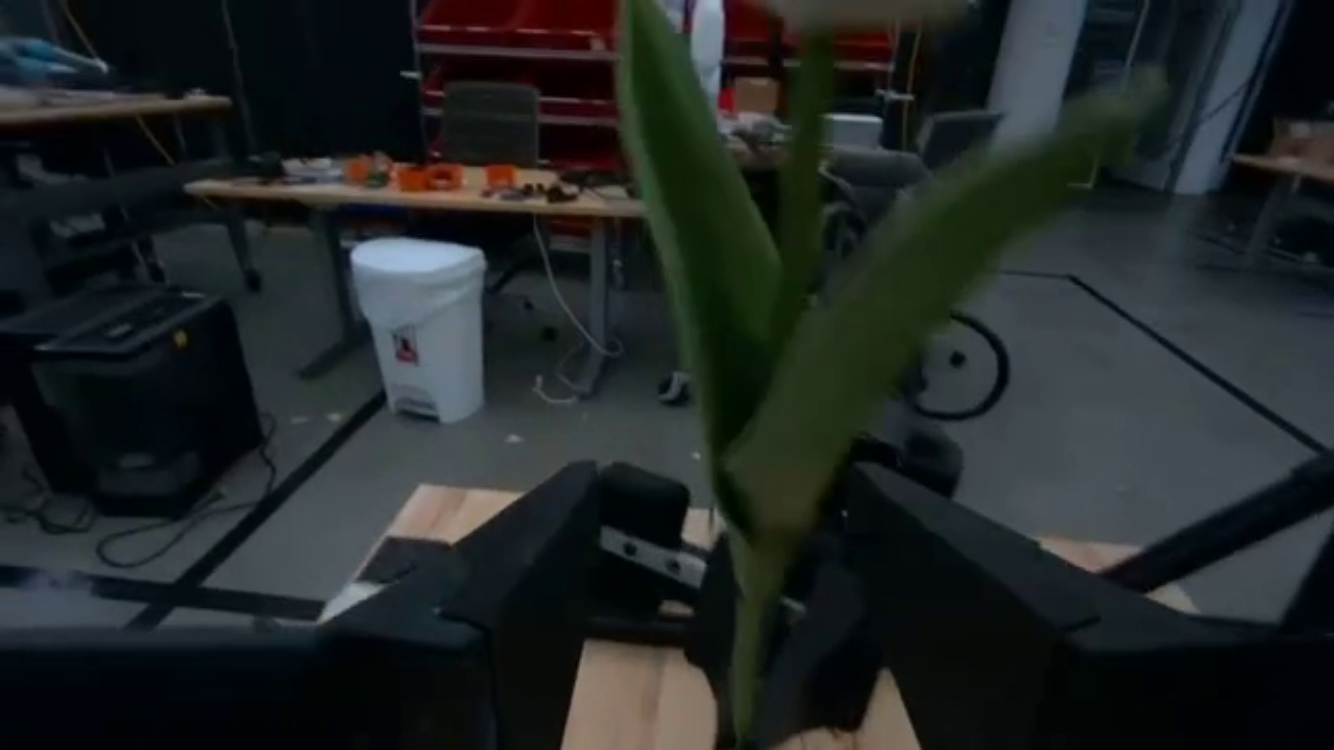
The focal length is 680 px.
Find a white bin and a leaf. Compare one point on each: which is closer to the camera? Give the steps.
White bin: at (420, 278), depth: about 221.9 cm
Leaf: at (711, 232), depth: about 8.1 cm
Comparison: 8.1 < 221.9
Closer: leaf
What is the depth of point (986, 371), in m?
3.073
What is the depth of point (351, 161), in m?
2.740
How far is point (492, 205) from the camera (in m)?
2.397
